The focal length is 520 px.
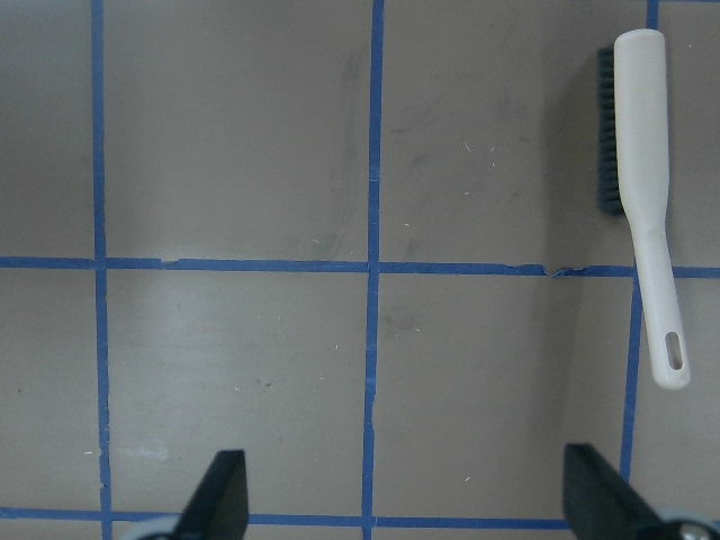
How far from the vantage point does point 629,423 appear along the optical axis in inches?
18.85

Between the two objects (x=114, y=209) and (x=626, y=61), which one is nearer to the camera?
(x=626, y=61)

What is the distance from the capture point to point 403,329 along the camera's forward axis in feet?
1.548

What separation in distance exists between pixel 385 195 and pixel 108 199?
24.5cm

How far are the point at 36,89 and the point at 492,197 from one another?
40.9cm

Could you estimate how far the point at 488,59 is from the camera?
1.470 ft

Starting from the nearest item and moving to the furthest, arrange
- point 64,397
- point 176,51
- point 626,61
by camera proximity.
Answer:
point 626,61 < point 176,51 < point 64,397

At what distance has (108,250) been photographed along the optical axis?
466 millimetres

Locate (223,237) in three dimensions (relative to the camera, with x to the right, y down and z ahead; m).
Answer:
(-0.123, -0.030, 0.465)

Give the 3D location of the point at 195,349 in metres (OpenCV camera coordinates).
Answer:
(-0.151, 0.070, 0.474)

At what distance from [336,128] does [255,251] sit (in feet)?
0.424

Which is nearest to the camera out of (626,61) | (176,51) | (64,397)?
(626,61)

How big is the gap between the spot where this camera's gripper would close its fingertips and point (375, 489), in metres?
0.357

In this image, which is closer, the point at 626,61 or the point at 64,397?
the point at 626,61

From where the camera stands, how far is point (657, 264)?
1.299 feet

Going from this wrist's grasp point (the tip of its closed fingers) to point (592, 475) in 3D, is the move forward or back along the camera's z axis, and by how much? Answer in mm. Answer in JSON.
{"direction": "back", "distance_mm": 32}

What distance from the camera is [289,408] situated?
479 millimetres

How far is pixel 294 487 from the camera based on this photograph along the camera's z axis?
48.7 centimetres

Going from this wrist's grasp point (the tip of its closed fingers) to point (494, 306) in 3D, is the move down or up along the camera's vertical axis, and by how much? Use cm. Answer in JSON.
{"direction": "up", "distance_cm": 2.7}

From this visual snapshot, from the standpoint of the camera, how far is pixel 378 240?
0.464 metres

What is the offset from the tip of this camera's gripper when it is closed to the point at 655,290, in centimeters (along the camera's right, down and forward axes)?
(20.9, -4.4, 23.2)

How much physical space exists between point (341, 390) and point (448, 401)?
9.8 cm

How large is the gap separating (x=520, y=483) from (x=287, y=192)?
1.121 ft

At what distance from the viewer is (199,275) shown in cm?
46.8

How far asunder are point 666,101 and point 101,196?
18.81 inches

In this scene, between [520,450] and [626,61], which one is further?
[520,450]

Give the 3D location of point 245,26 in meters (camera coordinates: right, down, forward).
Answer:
(-0.099, -0.211, 0.447)
